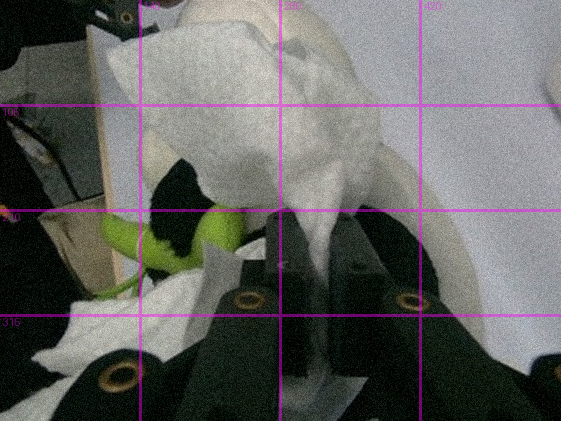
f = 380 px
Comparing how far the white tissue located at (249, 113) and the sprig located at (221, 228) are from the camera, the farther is the sprig.
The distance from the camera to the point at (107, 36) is 380 millimetres.
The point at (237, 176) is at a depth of 111 millimetres.
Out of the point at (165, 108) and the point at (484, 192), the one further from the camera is the point at (484, 192).
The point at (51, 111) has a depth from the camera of 1304 millimetres.
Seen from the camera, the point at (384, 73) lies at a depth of 324 millimetres.
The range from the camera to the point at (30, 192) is 523 millimetres.
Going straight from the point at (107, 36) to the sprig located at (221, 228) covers 349 millimetres.
